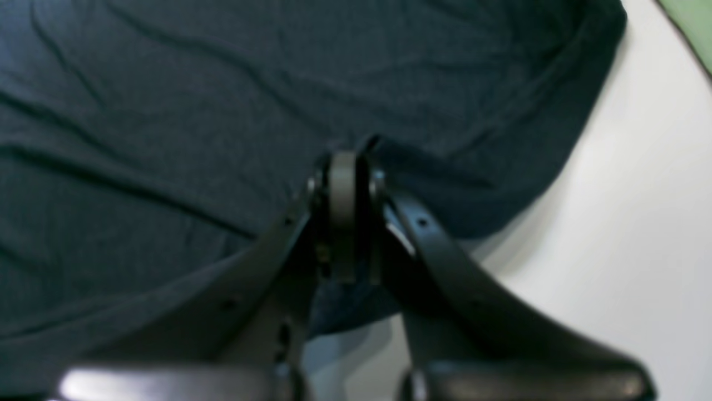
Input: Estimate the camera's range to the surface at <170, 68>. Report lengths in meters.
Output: 0.220
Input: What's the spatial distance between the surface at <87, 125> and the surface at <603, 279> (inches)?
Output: 13.1
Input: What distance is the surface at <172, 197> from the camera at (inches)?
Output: 7.2
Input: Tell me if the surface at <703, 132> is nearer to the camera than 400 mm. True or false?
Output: true
